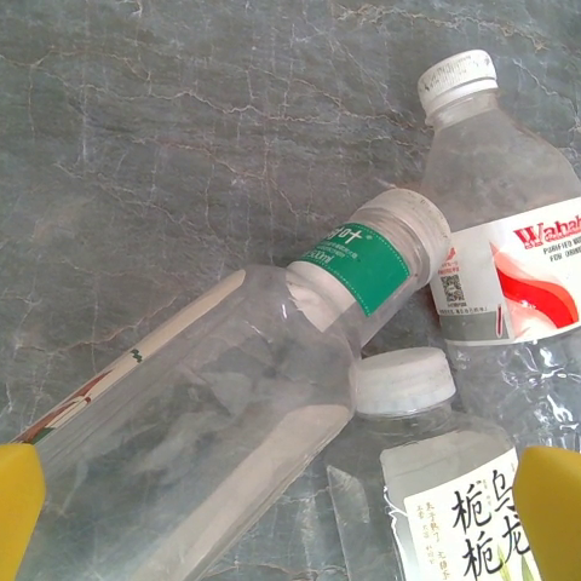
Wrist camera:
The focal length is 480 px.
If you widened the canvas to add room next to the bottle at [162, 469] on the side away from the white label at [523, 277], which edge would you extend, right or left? Left.
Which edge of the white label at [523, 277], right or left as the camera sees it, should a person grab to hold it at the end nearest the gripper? Left.
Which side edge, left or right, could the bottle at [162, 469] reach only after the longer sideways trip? Right.
